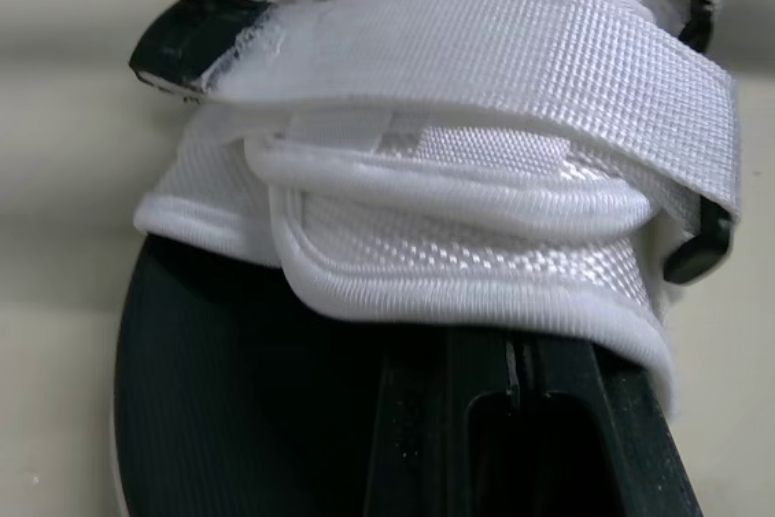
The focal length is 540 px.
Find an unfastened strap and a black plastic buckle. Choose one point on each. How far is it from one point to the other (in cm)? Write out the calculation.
Unfastened strap: at (580, 69), depth ≈ 7.4 cm
Black plastic buckle: at (194, 33), depth ≈ 11.3 cm
Gap across the image ≈ 7.3 cm
Depth gap = 11.3 − 7.4 = 3.9 cm
Straight-line distance = √(gap across the image² + depth gap²) = √(7.3² + 3.9²) = 8.3 cm
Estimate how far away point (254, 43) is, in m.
0.103
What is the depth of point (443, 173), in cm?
6.6
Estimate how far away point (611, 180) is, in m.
0.068
